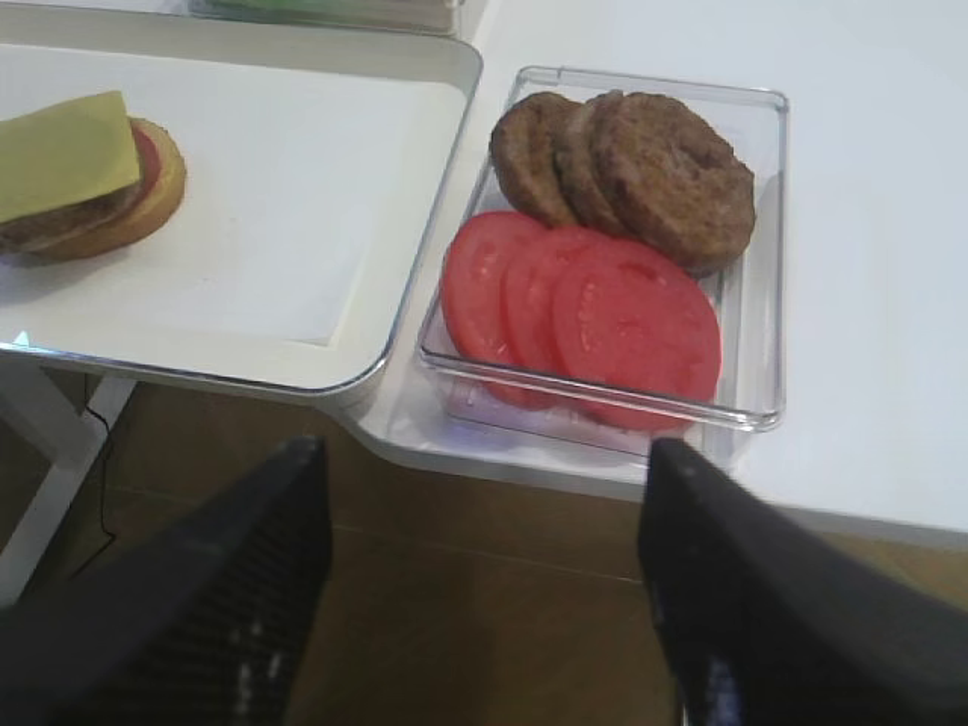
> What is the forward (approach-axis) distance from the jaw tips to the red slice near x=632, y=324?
about 18.0 centimeters
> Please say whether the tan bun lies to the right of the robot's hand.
no
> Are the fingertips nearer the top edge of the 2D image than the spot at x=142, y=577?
yes
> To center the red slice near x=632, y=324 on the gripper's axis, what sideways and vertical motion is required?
right 6.1 centimeters; down 3.8 centimeters
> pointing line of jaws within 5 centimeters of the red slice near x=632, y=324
no
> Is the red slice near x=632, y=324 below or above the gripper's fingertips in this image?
above
